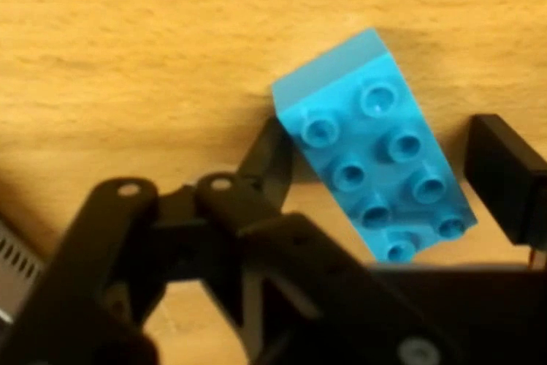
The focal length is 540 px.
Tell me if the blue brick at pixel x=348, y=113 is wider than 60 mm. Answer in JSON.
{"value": false}
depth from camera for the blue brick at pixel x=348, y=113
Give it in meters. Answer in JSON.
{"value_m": 0.146}
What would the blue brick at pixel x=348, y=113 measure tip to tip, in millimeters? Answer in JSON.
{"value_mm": 69}
